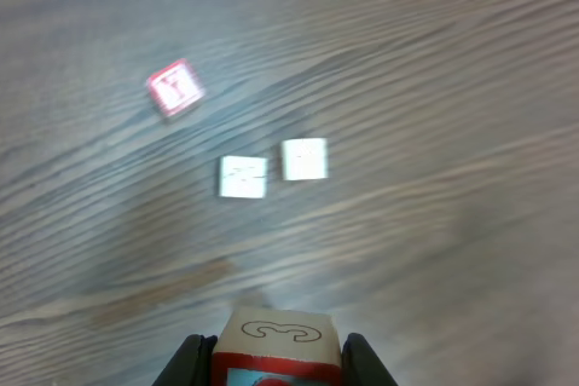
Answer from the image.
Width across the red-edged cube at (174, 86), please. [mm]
33 millimetres
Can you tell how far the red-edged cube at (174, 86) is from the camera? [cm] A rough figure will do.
Maybe 27 centimetres.
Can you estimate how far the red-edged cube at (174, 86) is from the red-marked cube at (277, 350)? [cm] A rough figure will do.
The distance is about 24 centimetres.
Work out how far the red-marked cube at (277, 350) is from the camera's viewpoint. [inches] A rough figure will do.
Roughly 3 inches from the viewpoint.
